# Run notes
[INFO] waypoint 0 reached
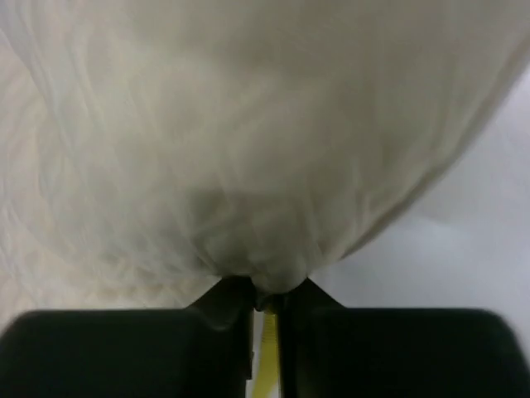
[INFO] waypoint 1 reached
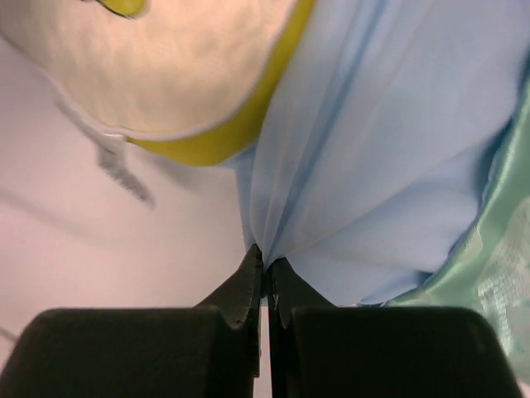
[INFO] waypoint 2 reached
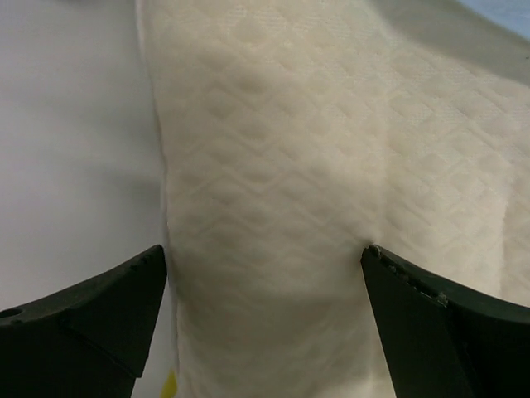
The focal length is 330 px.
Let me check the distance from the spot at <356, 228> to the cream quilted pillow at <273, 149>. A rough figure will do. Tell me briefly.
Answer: Close to 5 centimetres.
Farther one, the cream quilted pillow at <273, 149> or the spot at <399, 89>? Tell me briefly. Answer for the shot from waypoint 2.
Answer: The spot at <399, 89> is more distant.
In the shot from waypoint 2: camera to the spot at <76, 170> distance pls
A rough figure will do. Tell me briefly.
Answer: The depth is 19 centimetres.
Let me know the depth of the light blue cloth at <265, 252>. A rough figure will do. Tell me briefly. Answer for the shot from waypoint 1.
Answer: I'd estimate 13 centimetres.
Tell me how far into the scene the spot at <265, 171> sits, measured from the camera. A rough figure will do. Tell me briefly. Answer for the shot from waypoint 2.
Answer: Roughly 13 centimetres from the viewpoint.
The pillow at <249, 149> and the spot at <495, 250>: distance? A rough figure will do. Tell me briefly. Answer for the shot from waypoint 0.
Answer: The distance is about 11 centimetres.
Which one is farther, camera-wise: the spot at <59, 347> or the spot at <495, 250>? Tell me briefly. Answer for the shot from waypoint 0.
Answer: Farther: the spot at <495, 250>
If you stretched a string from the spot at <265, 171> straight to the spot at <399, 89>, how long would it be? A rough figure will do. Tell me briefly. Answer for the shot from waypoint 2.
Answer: Approximately 8 centimetres.
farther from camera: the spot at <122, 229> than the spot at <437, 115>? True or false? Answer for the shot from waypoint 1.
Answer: true
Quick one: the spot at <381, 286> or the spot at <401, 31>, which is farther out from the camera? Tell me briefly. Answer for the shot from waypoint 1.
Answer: The more distant is the spot at <381, 286>.
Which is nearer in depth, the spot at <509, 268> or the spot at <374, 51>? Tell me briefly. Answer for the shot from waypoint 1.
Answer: The spot at <374, 51>, it seems.
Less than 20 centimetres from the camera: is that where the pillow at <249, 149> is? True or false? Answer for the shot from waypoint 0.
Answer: true
